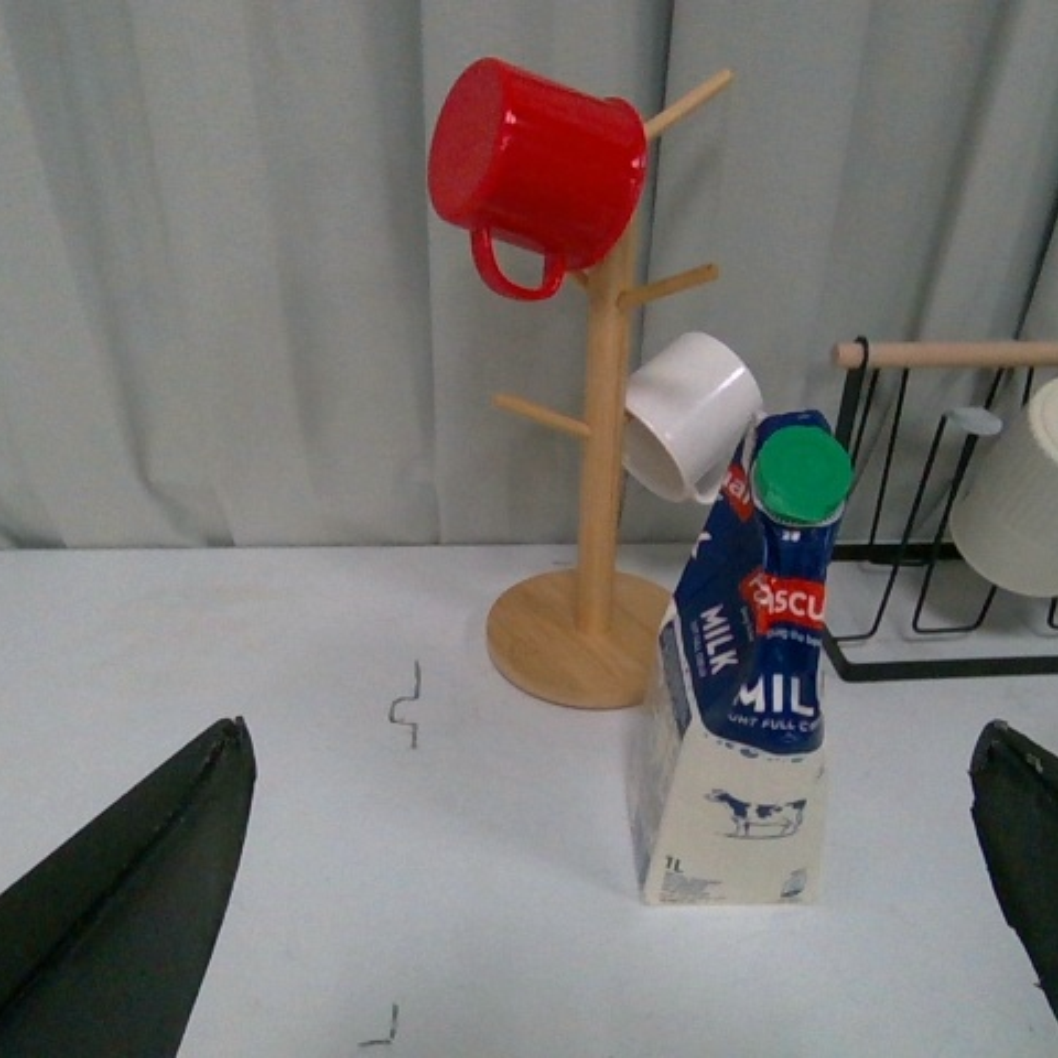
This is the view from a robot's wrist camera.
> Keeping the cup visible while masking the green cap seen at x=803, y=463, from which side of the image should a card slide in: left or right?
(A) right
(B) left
(A) right
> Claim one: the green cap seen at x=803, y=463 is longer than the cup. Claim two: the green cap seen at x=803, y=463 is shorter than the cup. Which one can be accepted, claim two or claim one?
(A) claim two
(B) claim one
(A) claim two
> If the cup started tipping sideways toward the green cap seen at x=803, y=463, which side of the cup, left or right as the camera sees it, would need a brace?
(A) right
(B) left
(A) right
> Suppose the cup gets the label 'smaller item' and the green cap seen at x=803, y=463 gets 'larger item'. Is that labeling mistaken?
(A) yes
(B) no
(A) yes
